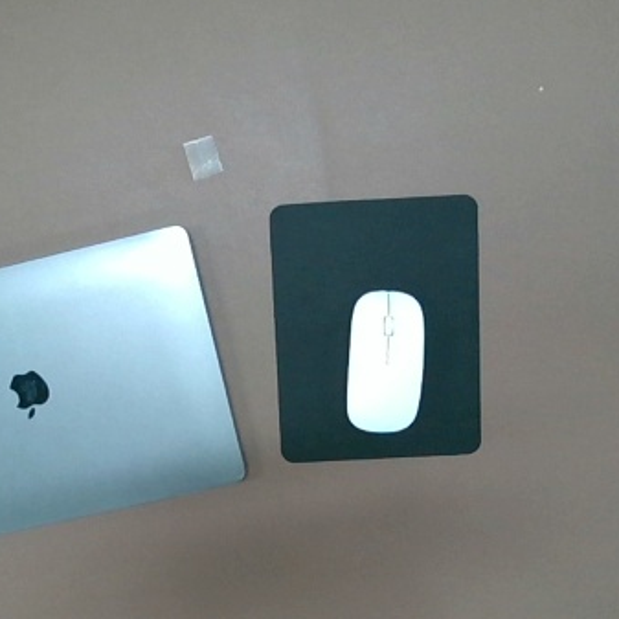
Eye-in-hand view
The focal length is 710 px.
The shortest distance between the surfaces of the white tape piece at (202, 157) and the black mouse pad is 5cm.
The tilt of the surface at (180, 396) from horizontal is 1°.
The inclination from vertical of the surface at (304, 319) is 90°.
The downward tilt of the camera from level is 86°.
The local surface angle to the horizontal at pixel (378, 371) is 1°.
